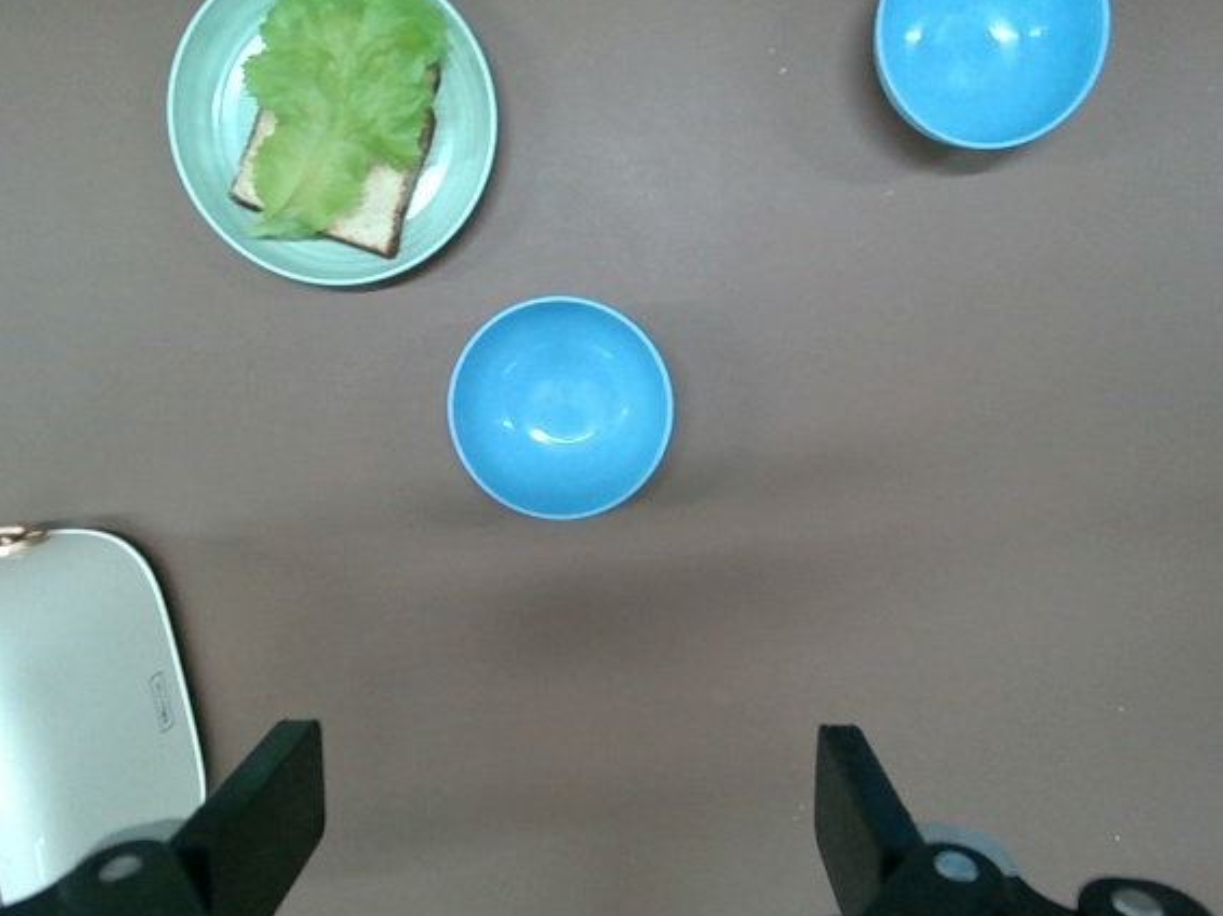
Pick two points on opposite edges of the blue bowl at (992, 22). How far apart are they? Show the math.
Actual size ≈ 13.1 cm
Opposite edges: (876, 25), (1109, 25)
Size in pixels = 1109 - 876 = 233 px
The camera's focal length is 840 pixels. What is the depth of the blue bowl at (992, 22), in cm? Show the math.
Distance = focal length × actual size / size in pixels = 840 × 13.1 / 233 = 47.2 cm
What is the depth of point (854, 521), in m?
0.565
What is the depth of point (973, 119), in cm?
51.7
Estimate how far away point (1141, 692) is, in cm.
58.3
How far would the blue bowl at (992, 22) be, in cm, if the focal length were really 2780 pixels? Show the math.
Distance = focal length × actual size / size in pixels = 2780 × 13.1 / 233 = 156.3 cm
